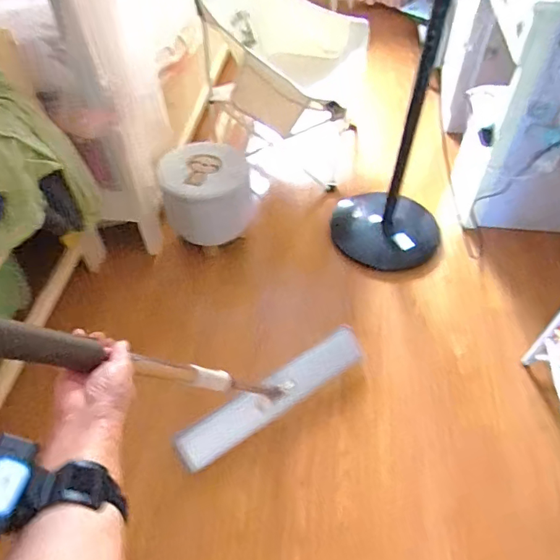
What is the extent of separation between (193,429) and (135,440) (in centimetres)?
17.1

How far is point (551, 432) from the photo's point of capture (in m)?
1.17

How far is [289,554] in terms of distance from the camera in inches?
39.91

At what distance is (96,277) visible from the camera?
149.3 centimetres

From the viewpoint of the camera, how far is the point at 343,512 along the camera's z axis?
105.2 cm

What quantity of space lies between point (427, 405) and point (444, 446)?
112mm

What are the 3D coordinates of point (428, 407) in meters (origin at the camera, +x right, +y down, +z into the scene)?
(0.397, 0.343, 1.250)

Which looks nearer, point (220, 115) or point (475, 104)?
point (475, 104)

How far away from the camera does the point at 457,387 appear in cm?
128.2

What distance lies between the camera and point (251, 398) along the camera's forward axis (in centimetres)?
110.9

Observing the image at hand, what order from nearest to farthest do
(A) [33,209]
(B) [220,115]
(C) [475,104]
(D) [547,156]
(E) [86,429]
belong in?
(E) [86,429], (A) [33,209], (D) [547,156], (C) [475,104], (B) [220,115]

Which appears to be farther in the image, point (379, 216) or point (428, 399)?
point (379, 216)

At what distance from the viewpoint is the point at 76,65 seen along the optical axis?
1120mm

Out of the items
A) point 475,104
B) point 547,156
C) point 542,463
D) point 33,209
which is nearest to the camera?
point 33,209

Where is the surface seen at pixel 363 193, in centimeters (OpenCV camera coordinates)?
(31.1, -32.5, 174.4)

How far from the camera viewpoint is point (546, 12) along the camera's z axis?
3.724 ft

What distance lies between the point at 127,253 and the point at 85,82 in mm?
535

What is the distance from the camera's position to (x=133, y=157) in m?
1.33

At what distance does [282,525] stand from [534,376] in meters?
0.76

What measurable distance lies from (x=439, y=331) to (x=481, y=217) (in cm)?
45.9

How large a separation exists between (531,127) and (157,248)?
1.21 meters

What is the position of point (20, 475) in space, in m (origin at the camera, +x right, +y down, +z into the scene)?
(-0.183, 0.138, 0.328)

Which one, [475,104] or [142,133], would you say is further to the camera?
[475,104]
